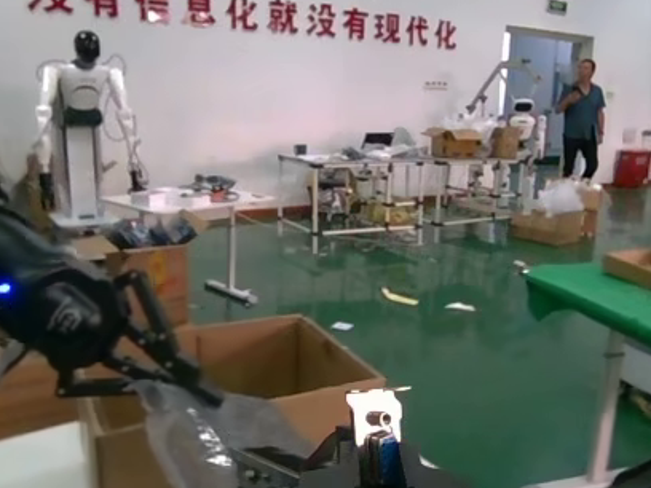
The real-world distance between the spot at pixel <302, 195> and the spot at pixel <56, 16> is approximately 2.48 meters.
The spot at pixel <27, 192> appears at a camera distance of 4.44 meters.
Straight-line distance, the spot at pixel <42, 26> to the spot at pixel <426, 354>: 3.73 meters.
Of the spot at pixel <572, 302> and the spot at pixel <501, 88>, the one in front from the camera's view is the spot at pixel <572, 302>.
